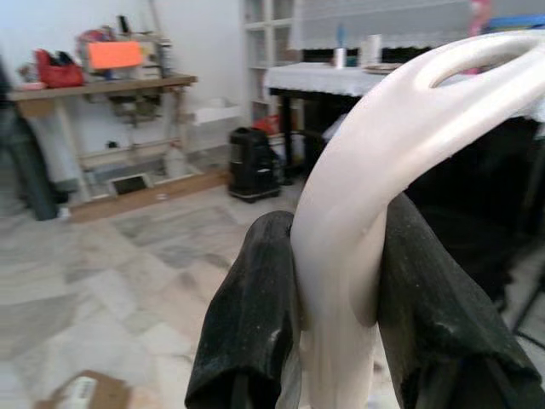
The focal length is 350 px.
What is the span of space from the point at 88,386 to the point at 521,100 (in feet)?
3.633

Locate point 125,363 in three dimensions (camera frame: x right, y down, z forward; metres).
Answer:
(-0.431, 0.481, 1.001)

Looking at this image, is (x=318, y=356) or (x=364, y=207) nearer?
(x=364, y=207)

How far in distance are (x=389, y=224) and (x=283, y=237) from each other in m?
0.022

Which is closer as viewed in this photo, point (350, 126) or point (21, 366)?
point (350, 126)

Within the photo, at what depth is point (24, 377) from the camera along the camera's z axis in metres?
0.981

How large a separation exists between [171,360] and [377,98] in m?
1.104

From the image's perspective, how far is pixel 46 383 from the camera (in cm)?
96.2

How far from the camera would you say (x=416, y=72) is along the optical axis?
66 mm

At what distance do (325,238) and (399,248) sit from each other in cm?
1.4

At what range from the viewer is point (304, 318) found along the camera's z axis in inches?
3.03

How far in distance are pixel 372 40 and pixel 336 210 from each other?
157.3cm

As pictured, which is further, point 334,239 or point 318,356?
point 318,356

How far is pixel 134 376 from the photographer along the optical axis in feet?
3.173

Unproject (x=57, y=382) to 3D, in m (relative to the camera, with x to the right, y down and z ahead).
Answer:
(-0.606, 0.516, 0.963)

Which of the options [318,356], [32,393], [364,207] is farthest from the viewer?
[32,393]

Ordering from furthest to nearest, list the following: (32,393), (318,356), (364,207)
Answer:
(32,393) > (318,356) > (364,207)

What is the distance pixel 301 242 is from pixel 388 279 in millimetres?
18

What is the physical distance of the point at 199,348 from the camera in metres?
0.063

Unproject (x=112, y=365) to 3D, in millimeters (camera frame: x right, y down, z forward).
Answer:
(-468, 486, 1000)

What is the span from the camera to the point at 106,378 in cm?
92.7

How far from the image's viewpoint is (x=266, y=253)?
0.227ft

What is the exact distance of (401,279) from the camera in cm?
6.0
